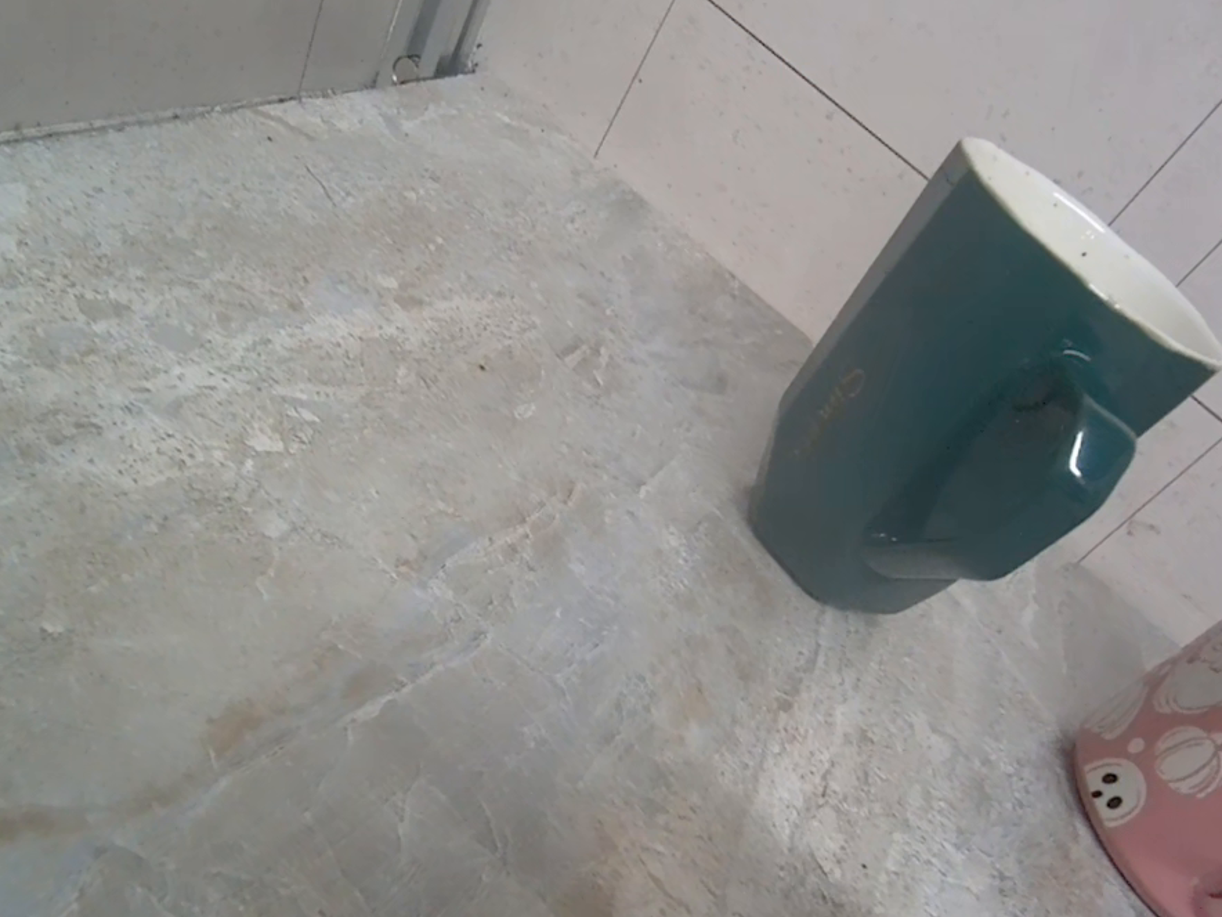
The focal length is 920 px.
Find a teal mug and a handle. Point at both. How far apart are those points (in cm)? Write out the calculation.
Teal mug: pixel (1012, 347), depth ≈ 22.2 cm
Handle: pixel (1031, 468), depth ≈ 20.5 cm
Gap across the image ≈ 2.9 cm
Depth gap = 22.2 - 20.5 = 1.7 cm
Straight-line distance = √(gap across the image² + depth gap²) = √(2.9² + 1.7²) = 3.4 cm
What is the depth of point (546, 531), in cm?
24.9
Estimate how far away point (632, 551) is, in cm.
26.1
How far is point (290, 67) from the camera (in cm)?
41.7
